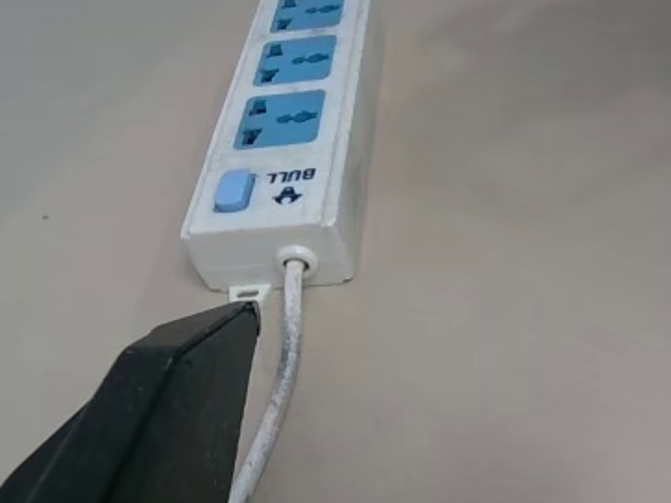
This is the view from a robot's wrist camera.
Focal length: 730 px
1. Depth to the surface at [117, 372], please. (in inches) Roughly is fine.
3
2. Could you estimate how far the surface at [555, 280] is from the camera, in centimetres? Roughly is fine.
25
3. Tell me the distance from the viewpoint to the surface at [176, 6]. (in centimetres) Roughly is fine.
43
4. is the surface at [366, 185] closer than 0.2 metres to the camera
No.
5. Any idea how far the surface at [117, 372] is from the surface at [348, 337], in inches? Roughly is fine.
7
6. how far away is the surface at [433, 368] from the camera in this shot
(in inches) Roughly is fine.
9
